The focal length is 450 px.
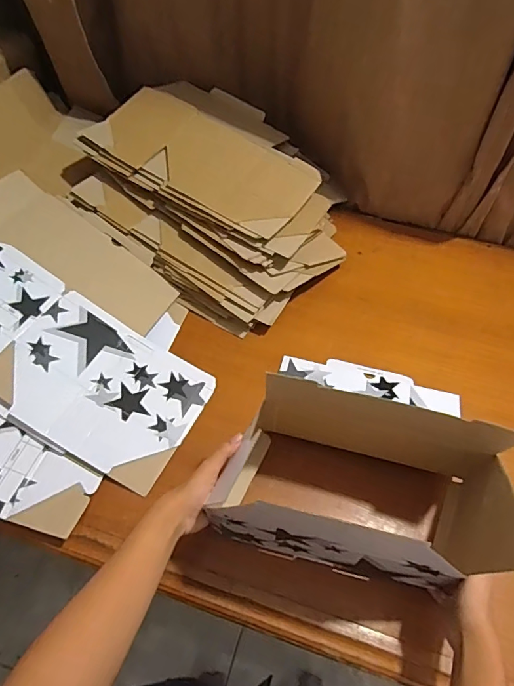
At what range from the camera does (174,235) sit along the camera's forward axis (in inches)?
30.72

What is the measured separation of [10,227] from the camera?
0.71m

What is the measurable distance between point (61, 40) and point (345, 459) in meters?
0.85

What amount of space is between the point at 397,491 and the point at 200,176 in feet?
1.94

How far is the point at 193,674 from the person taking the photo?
109.0 cm

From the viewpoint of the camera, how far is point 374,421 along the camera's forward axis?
23.70 inches

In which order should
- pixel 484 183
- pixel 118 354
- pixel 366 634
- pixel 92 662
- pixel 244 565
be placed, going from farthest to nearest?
pixel 484 183 > pixel 118 354 > pixel 244 565 > pixel 366 634 > pixel 92 662

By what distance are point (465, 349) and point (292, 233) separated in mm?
363

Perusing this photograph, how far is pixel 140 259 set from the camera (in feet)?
2.57

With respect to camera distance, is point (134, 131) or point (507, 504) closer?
point (507, 504)

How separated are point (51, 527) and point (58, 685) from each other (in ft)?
0.83

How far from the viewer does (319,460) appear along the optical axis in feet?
2.14

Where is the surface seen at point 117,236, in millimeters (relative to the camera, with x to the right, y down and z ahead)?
(-242, -185, 785)

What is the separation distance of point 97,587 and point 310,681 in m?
0.95

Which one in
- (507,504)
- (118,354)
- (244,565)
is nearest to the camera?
(507,504)

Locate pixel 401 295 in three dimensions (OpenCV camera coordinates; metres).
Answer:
(0.268, -0.088, 0.839)

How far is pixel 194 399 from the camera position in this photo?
68.6cm

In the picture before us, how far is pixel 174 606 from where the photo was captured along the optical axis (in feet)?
3.75

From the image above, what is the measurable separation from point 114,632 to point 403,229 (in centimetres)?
83.9

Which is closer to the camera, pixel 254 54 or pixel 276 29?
pixel 276 29

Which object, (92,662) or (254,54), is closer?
(92,662)

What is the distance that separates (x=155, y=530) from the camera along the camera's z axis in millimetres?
455

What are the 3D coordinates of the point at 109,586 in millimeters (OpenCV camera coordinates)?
(-129, 214, 398)
